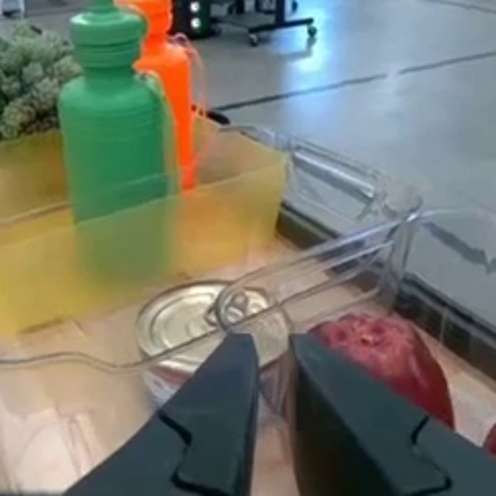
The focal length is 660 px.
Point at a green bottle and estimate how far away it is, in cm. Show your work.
Position in the image: (114, 112)
Opposite edges: (60, 108), (163, 96)
Apparent size = √((163 - 60)² + (108 - 96)²) = 104 px
Physical size ≈ 6.8 cm
Distance = focal length · physical size / apparent size = 660 · 6.8 / 104 = 43.2 cm
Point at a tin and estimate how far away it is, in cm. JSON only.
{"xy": [177, 316], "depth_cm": 37.0}
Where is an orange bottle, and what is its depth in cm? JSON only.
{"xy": [163, 53], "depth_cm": 51.7}
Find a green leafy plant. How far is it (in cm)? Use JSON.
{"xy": [1, 90], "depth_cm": 56.1}
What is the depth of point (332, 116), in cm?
344.9
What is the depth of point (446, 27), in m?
5.236
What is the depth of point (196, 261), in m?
0.491
